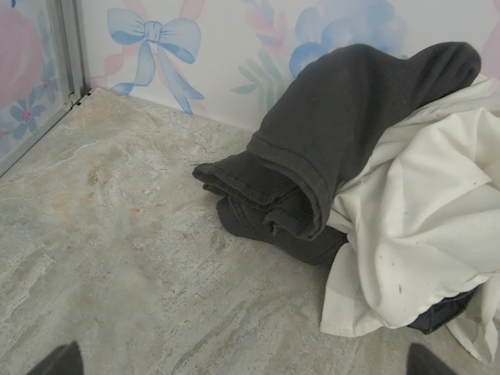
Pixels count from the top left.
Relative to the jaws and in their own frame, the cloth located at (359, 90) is 0.11m to the right, 0.01m up and 0.24m forward.
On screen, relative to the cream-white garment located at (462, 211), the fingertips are lower.
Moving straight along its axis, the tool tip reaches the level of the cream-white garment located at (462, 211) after 0.14m.
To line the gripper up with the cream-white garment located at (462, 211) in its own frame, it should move 0.17m to the right and 0.05m down.
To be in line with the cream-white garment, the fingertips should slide 0.17m to the right.
